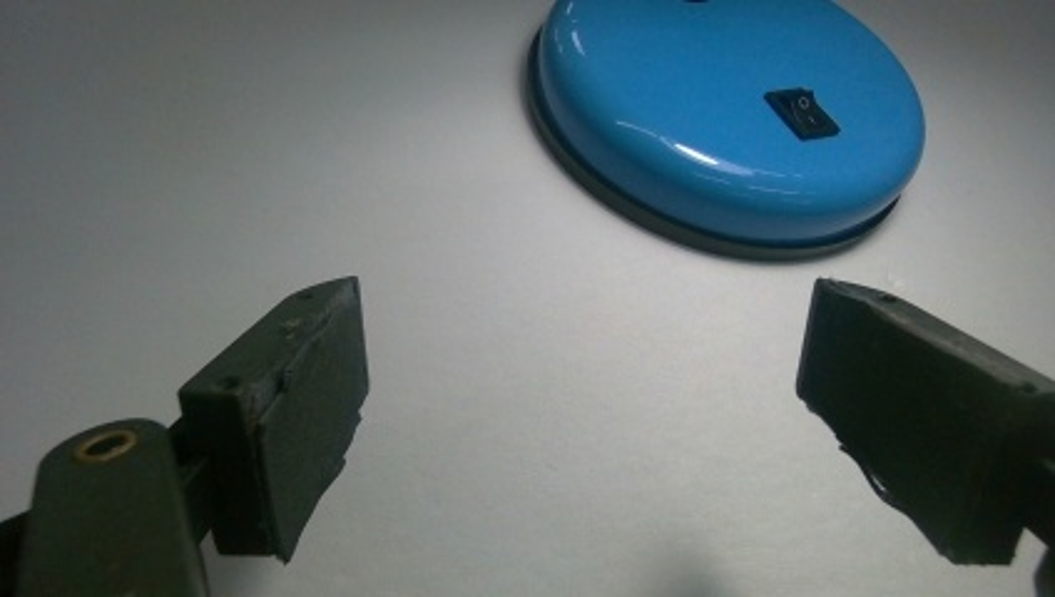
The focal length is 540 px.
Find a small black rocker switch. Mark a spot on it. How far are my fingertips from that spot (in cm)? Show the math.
Where the fingertips would meet: at (575, 308), depth: about 11.2 cm
Small black rocker switch: at (804, 113), depth: about 16.9 cm
Ahead = object depth - fingertip depth = 16.9 - 11.2 = 5.7 cm
Right of the fingertips: about 7.7 cm
Down from the fingertips: about -6.1 cm
Distance = sqrt(ahead^2 + right^2 + down^2) = sqrt(5.7^2 + 7.7^2 + (-6.1)^2) = 11.4 cm
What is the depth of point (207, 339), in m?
0.13
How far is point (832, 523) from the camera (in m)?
0.13
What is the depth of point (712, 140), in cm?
15.9
